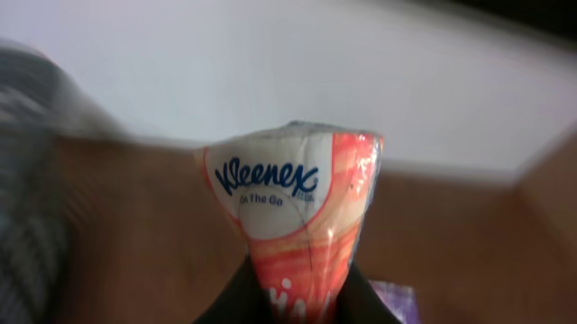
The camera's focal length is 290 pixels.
Q1. Which is farther out, point (44, 20) or point (528, 238)?
Options: point (528, 238) | point (44, 20)
A1. point (528, 238)

Q2. Let me know the depth of point (430, 238).
Options: 67.3cm | 145.8cm | 31.0cm
A2. 67.3cm

Q3. Estimate the camera's range to point (540, 30).
Options: 29.2cm | 55.8cm
A3. 55.8cm

Q4. Tell me the distance between point (479, 308) and point (528, 238).
Options: 35.7cm | 64.4cm | 19.7cm | 116.4cm
A4. 35.7cm

Q5. What distance is point (479, 308) from the camera at?
Options: 39.1cm | 87.0cm | 26.2cm | 58.3cm
A5. 58.3cm

Q6. Depth estimate for point (180, 195), please.
Options: 32.7cm | 54.6cm | 91.3cm
A6. 54.6cm

Q7. how far apart point (184, 220) and point (540, 30)
Options: 41.0cm | 75.9cm | 140.4cm | 259.8cm
A7. 75.9cm

Q8. Does point (184, 220) sit beyond the 94cm mark from the camera?
Options: No | Yes
A8. No

